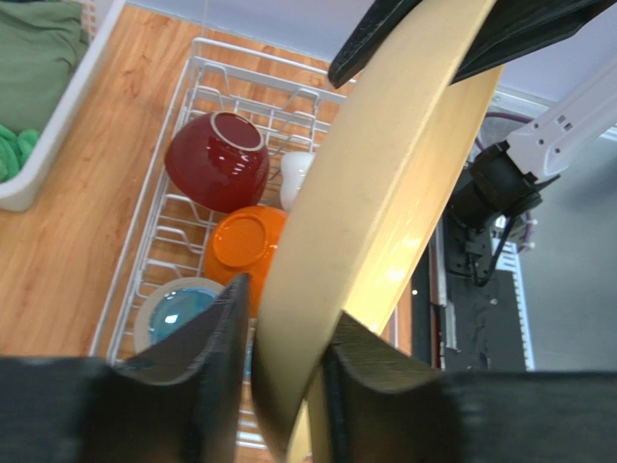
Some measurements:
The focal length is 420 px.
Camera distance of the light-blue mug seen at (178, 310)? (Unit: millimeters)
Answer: 303mm
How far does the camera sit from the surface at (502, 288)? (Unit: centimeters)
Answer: 59.1cm
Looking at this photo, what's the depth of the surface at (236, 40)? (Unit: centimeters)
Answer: 67.4cm
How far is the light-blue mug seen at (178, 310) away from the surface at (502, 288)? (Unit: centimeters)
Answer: 46.2cm
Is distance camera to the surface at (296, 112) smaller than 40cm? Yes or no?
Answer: No
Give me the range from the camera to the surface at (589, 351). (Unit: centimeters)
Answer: 58.8cm
